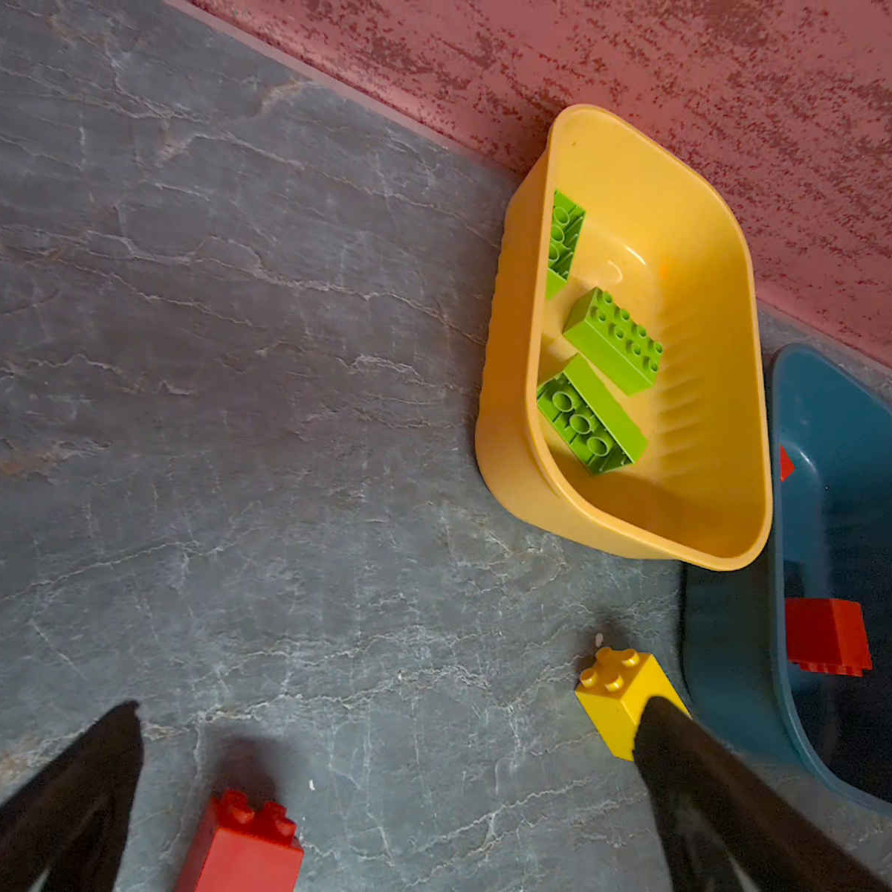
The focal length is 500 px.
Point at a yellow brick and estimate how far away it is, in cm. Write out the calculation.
Location: (626, 676)
Endpoints: (591, 719), (664, 674)
Apparent span = √((664 - 591)² + (719 - 674)²) = 86 px
Physical span ≈ 4.2 cm
Depth = focal length · physical span / apparent span = 500 · 4.2 / 86 = 24.4 cm
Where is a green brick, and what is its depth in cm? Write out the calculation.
Location: (611, 339)
Endpoints: (575, 304), (655, 380)
Apparent span = √((655 - 575)² + (380 - 304)²) = 110 px
Physical span ≈ 7.0 cm
Depth = focal length · physical span / apparent span = 500 · 7.0 / 110 = 31.8 cm
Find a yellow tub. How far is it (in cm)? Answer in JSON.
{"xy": [685, 506], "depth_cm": 31.4}
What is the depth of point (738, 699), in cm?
26.7
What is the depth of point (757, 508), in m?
0.276
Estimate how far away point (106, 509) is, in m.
0.203
